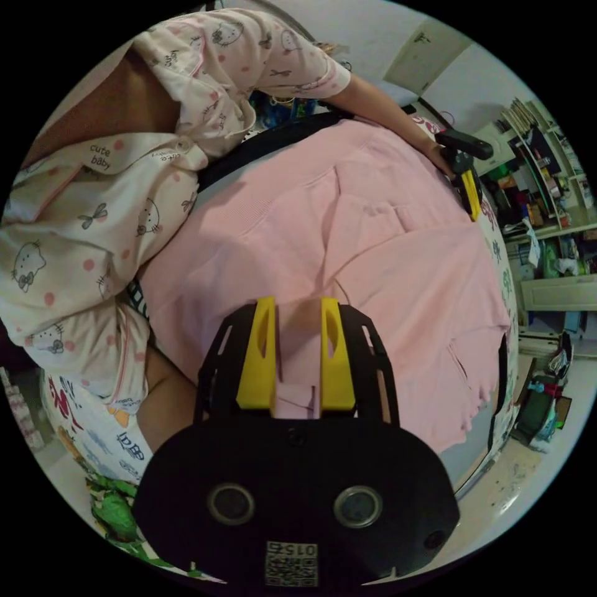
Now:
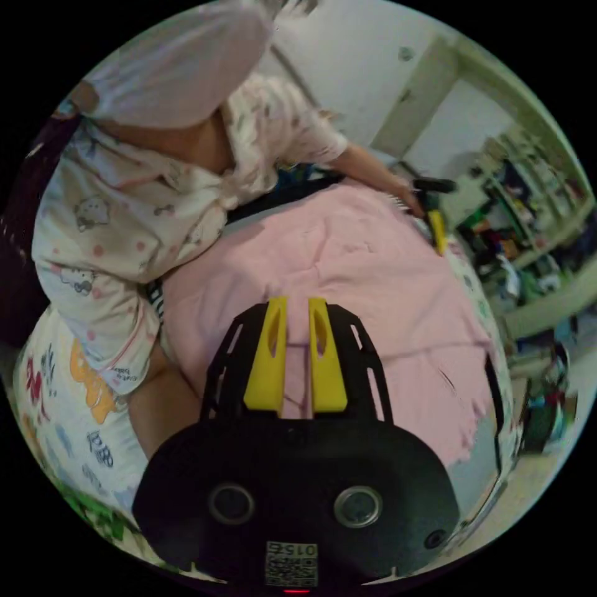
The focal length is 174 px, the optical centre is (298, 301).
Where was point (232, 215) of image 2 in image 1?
[205, 176]
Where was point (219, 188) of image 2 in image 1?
[171, 147]
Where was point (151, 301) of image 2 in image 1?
[136, 306]
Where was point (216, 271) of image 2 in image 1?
[191, 259]
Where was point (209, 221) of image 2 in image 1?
[165, 197]
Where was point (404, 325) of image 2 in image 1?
[430, 314]
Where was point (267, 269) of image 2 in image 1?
[256, 249]
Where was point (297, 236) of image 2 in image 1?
[296, 194]
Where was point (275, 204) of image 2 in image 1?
[265, 149]
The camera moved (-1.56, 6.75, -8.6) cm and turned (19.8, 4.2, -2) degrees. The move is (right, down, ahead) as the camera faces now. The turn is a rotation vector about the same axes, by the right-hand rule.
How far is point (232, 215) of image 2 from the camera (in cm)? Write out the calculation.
Match in image 1: (205, 176)
Lens distortion: too large to triangulate
Depth by eye: about 36.3 cm
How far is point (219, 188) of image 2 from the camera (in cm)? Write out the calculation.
Match in image 1: (171, 147)
Lens distortion: too large to triangulate
Depth by eye: about 27.1 cm
